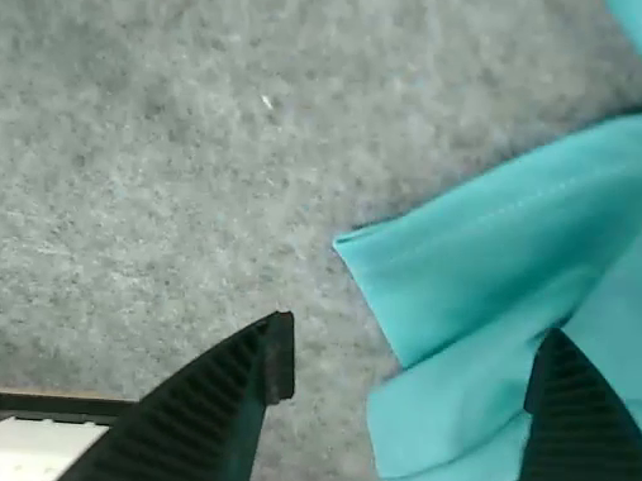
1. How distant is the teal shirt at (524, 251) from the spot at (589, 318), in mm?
That's roughly 22 mm.
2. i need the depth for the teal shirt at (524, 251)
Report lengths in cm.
I'd estimate 14.1 cm.
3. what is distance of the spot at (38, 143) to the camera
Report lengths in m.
0.145 m or so.
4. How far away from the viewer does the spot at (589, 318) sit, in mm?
About 137 mm.
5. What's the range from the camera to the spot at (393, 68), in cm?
The spot at (393, 68) sits about 12.3 cm away.
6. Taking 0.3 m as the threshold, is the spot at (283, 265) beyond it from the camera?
No.
